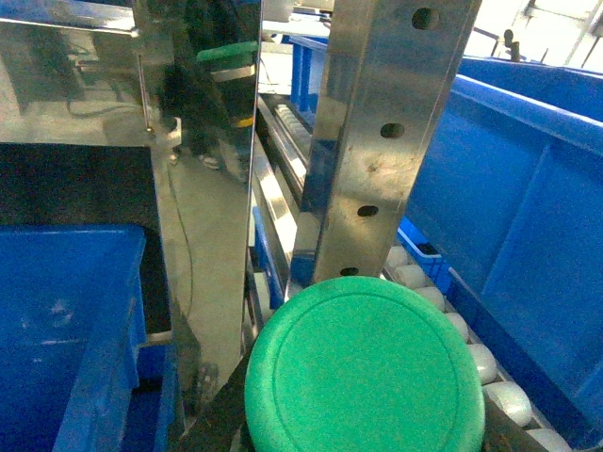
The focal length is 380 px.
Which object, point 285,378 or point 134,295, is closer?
point 285,378

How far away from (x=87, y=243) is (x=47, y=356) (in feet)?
0.522

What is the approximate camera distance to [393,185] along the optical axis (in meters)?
0.203

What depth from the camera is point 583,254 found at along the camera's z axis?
0.251 metres

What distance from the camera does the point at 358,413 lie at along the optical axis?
63 mm

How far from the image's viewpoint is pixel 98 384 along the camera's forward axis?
260 mm

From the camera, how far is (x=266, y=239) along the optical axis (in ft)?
1.477

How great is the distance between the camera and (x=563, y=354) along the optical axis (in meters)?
0.267

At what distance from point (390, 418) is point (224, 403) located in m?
0.028

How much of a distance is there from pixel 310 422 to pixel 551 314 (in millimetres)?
279

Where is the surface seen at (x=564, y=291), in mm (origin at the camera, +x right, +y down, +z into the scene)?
(179, 43, 265)

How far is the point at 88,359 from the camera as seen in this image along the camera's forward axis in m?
0.276

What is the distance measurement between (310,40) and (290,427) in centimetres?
74.8

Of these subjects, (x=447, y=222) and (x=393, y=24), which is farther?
(x=447, y=222)

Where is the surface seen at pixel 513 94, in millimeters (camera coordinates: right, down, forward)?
(161, -108, 298)

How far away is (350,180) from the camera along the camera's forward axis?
0.197m

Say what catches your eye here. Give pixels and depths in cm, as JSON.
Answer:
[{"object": "perforated steel post", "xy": [396, 121], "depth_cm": 17.7}]

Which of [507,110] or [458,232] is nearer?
[507,110]
